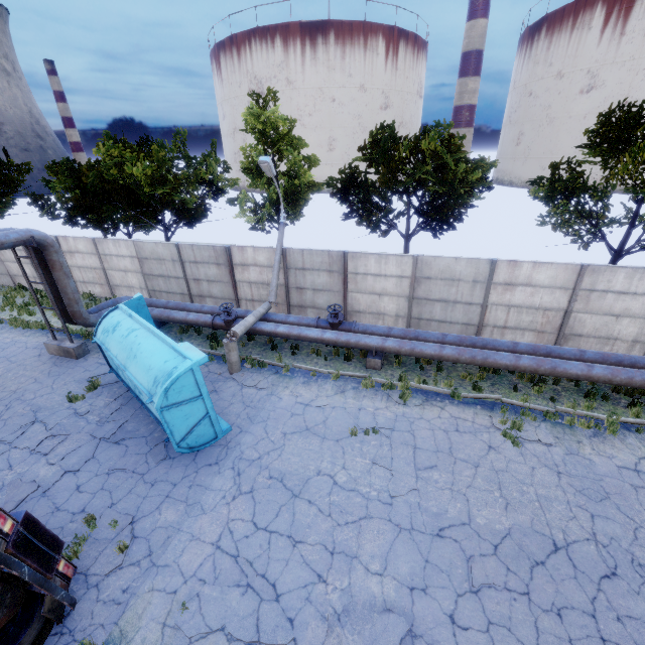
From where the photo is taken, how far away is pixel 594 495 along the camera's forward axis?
7.71 metres

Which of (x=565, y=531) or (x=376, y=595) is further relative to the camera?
(x=565, y=531)

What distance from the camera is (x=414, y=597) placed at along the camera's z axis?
6035mm

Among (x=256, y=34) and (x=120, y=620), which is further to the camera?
(x=256, y=34)

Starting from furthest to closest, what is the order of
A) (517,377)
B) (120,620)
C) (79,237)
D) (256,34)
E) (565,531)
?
(256,34) → (79,237) → (517,377) → (565,531) → (120,620)

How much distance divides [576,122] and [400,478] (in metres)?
80.6

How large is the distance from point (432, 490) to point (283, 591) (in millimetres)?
4014

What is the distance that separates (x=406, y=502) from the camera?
768cm

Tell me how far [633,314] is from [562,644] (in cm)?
1110

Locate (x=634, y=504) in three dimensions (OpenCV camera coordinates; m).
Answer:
(7.25, 4.23, 7.49)

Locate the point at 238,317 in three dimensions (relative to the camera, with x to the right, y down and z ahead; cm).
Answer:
(-382, -21, 1462)

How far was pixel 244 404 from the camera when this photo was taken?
10.9 m

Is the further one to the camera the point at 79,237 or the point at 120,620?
the point at 79,237

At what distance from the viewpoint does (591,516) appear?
727 cm

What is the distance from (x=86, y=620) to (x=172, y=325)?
1225 centimetres

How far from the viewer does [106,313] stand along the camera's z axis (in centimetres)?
1141

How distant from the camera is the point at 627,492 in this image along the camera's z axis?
25.5 feet

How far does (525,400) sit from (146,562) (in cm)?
1110

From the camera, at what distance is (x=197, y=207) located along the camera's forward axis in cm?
1975

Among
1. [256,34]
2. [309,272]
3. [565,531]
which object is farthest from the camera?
[256,34]

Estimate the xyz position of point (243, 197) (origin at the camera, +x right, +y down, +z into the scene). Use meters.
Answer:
(-4.80, -7.60, 19.55)

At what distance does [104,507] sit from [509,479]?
9.97 meters

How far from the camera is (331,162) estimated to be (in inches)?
2854
